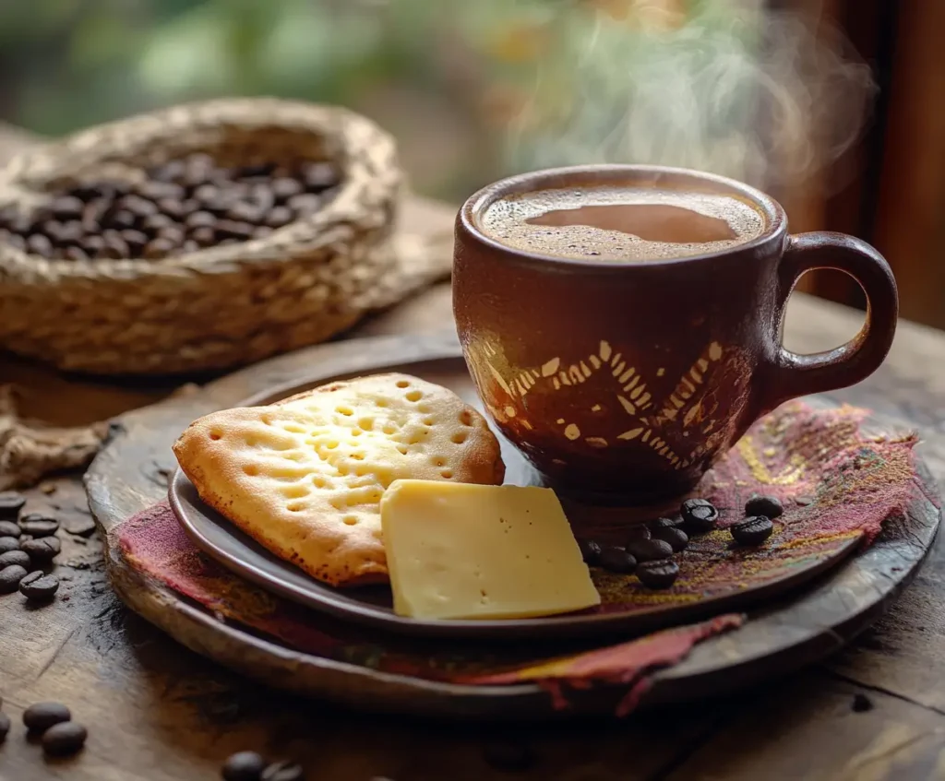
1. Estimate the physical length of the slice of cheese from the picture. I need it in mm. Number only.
54
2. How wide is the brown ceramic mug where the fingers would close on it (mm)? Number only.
119
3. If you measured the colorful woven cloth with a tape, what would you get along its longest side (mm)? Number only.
209
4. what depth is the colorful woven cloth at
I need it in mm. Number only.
447
